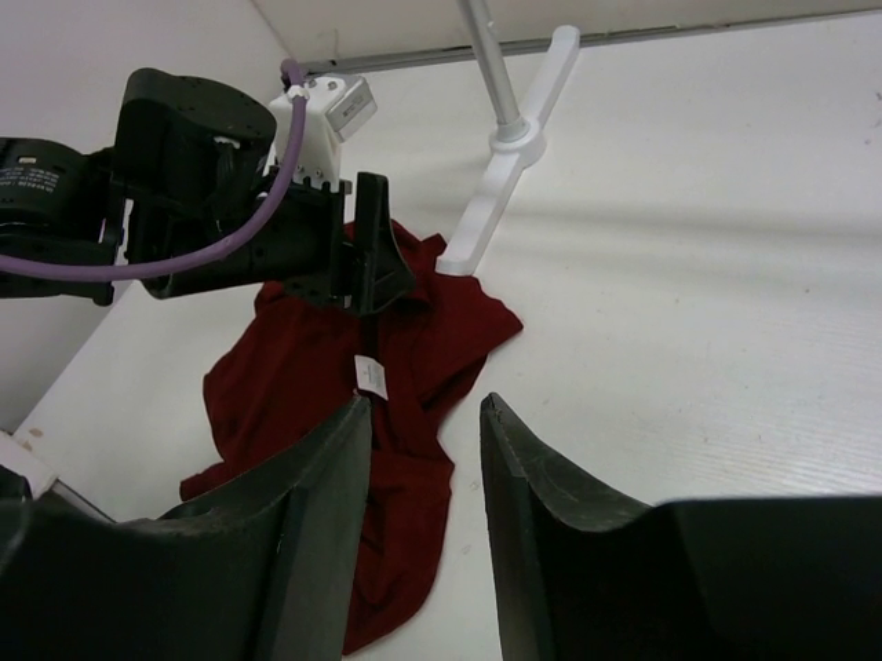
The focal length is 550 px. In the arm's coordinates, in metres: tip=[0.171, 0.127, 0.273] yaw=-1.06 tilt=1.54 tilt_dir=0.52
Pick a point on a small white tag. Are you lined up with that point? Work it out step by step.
Small white tag: at (368, 371)
Going straight down, the gripper lands at: (602, 600)
Offset right in the picture ≈ -0.141 m
Offset up in the picture ≈ 0.168 m
Picture right, in the arm's axes = (cos(yaw), sin(yaw)) = (cos(-1.06), sin(-1.06)) = (0.489, -0.872)
Picture up, in the arm's axes = (-sin(yaw), cos(yaw)) = (0.872, 0.489)
Move = offset right × picture right + offset up × picture up = -0.141 × (0.489, -0.872) + 0.168 × (0.872, 0.489) = (0.078, 0.205) m
Goal = tip + move = (0.171, 0.127) + (0.078, 0.205) = (0.249, 0.332) m
Distance to move = √(0.078² + 0.205²) = 0.219 m
Lined up (within 0.02 m)? 0.219 ≥ 0.02, so no
